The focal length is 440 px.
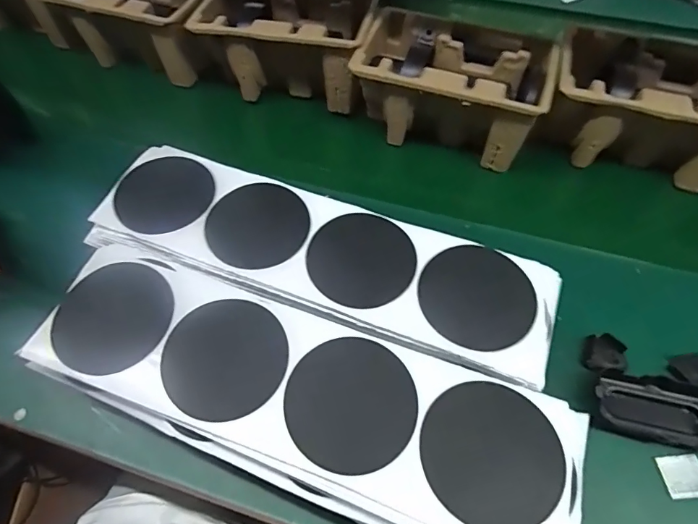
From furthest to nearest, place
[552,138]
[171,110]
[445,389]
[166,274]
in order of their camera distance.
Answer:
[171,110] > [552,138] > [166,274] > [445,389]

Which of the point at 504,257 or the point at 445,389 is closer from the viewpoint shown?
the point at 445,389

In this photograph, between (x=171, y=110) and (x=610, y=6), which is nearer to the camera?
(x=171, y=110)

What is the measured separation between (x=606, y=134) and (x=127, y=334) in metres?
0.549

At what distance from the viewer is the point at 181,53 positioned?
59.9 cm

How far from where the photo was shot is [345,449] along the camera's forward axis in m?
0.302

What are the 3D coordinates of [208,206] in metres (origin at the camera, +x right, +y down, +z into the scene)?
(-0.133, -0.052, 0.412)

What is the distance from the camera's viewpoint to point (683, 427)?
0.412 metres

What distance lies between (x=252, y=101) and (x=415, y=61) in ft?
0.816

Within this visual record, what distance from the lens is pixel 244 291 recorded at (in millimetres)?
370

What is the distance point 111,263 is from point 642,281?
0.528 meters

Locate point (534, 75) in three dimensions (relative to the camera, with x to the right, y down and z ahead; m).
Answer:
(0.219, -0.221, 0.531)

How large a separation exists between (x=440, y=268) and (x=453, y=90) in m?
0.227

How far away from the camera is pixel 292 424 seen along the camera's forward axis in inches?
12.08

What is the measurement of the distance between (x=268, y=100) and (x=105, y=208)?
32.2cm

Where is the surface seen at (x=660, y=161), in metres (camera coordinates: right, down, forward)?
(0.392, -0.127, 0.571)

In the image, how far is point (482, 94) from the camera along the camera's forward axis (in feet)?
1.615

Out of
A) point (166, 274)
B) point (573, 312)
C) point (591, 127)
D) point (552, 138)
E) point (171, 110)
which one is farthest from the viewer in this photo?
point (171, 110)

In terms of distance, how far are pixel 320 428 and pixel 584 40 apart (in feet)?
1.804

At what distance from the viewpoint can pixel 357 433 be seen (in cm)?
30.8

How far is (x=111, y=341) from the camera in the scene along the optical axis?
0.337 meters

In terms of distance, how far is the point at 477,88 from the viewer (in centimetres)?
49.6

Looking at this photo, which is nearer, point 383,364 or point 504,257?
point 383,364
